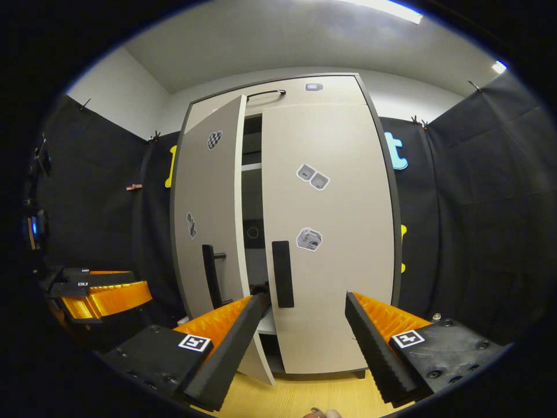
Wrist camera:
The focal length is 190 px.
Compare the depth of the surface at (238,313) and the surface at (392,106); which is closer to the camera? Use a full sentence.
Weighing the surface at (238,313) against the surface at (392,106) for camera distance, the nearer is the surface at (238,313).
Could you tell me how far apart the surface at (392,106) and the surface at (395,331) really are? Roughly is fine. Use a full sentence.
Measured point to point, the surface at (392,106) and the surface at (395,331) are 149 cm apart.
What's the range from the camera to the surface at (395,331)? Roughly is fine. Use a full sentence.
The distance between the lens and the surface at (395,331) is 6 cm.
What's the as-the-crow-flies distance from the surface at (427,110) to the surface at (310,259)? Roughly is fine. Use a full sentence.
Going straight from the surface at (427,110) to the surface at (310,259) covers 160 cm.
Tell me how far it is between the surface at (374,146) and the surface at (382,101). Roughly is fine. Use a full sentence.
The 3D distance between the surface at (374,146) and the surface at (382,101) comes to 114 cm.
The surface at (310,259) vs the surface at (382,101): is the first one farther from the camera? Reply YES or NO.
NO
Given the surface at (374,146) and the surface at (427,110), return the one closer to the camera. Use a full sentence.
Of the surface at (427,110) and the surface at (374,146), the one nearer the lens is the surface at (374,146).
